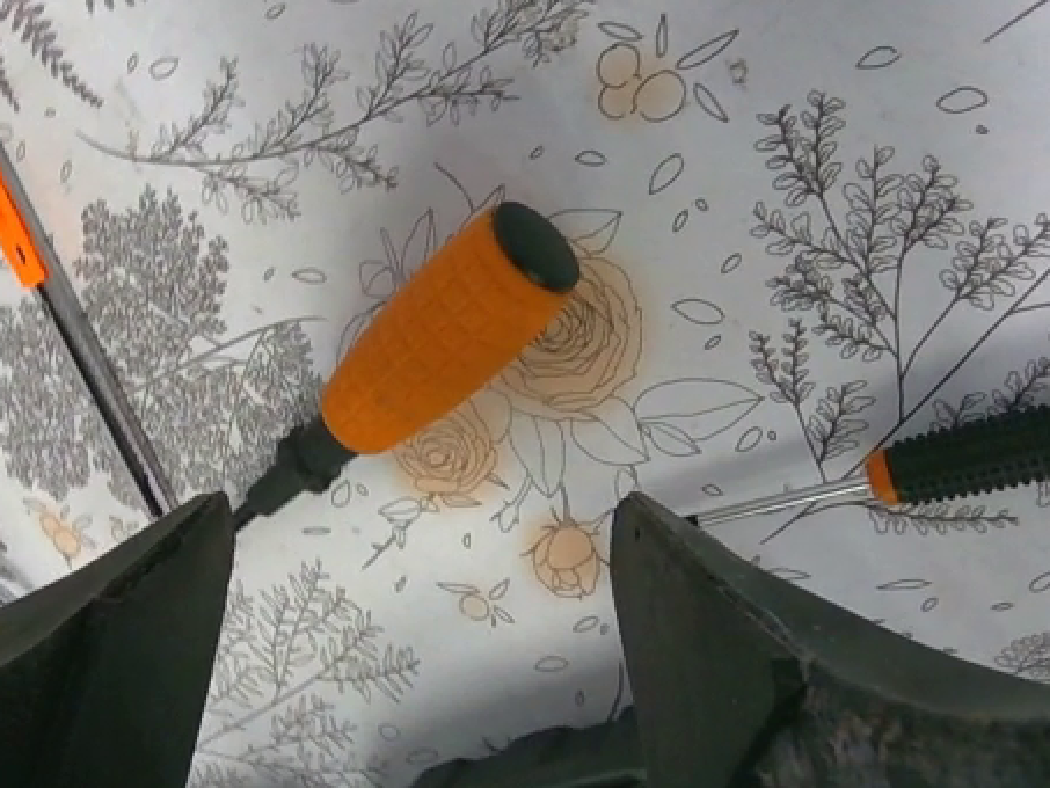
To push the orange-handled screwdriver at <441, 330> toward the black-handled screwdriver at <1027, 446>, should I put my hand on the left or right side of the orange-handled screwdriver at <441, 330>, as seen from the camera? Left.
Counting sideways only, which of the black-handled screwdriver at <1027, 446> or the orange-handled screwdriver at <441, 330> sits farther from the left side of the frame? The black-handled screwdriver.
